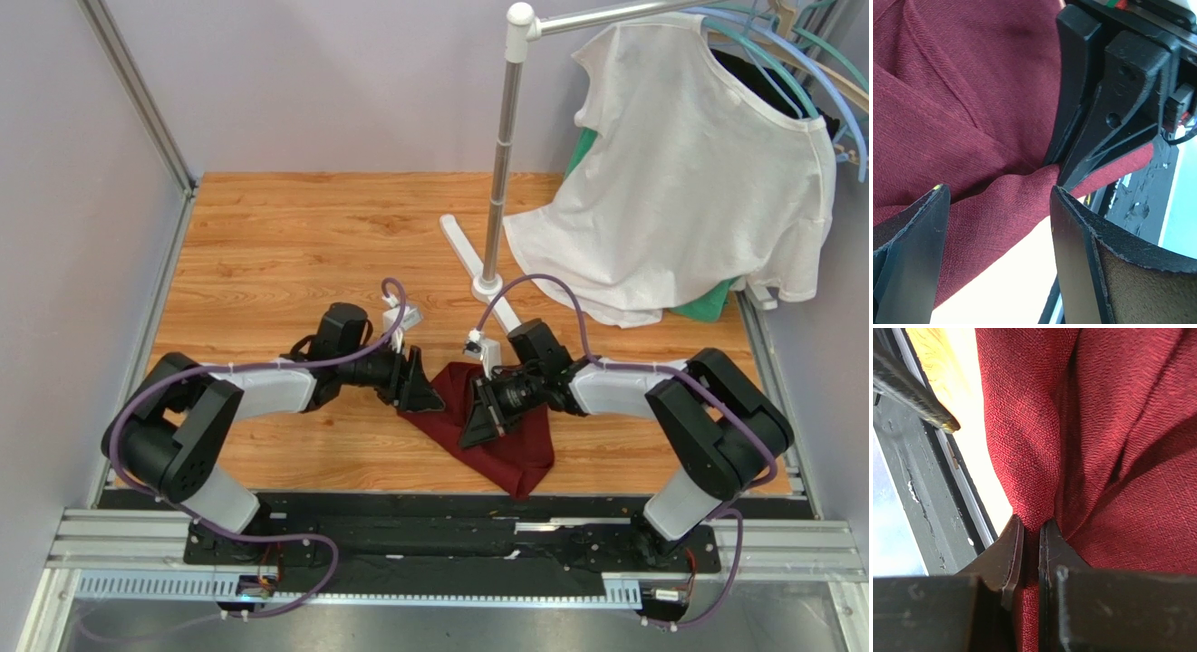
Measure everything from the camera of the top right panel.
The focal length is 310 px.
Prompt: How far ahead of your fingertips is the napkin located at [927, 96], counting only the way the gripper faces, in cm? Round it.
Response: Something like 6 cm.

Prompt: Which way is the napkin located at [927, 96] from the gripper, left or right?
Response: Looks like left.

